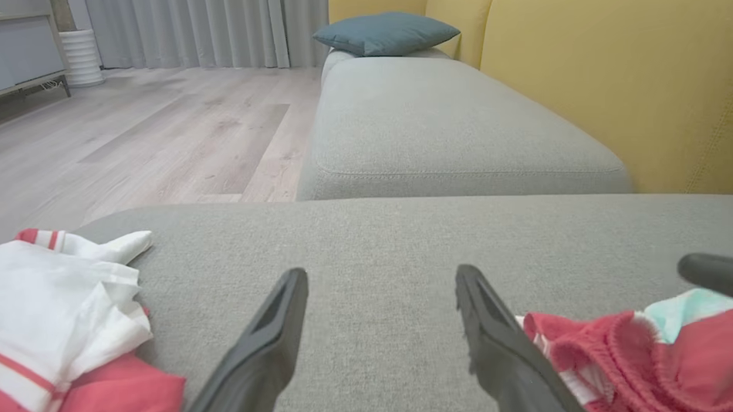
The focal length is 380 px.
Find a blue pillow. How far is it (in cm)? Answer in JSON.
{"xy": [395, 33], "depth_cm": 153.6}
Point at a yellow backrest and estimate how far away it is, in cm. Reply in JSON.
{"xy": [693, 50], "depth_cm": 55.2}
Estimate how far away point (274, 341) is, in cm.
7.9
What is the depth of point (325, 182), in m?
0.592
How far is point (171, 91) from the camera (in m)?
2.574
